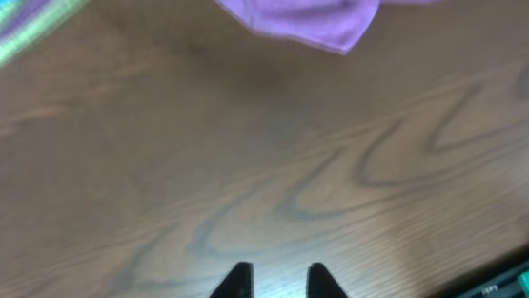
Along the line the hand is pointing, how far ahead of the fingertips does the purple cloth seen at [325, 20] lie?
Along where the gripper points, the separation between its tips and the purple cloth seen at [325, 20] is 12.9 in.
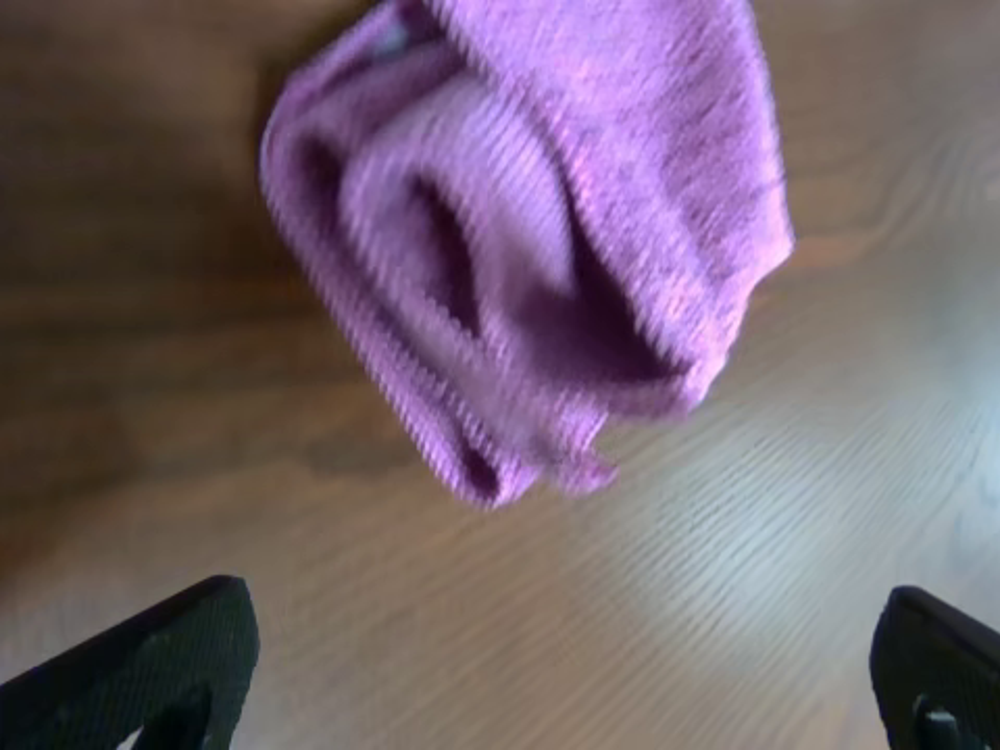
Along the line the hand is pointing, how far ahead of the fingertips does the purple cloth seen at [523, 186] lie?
Along where the gripper points, the separation between its tips and the purple cloth seen at [523, 186] is 1.8 in.
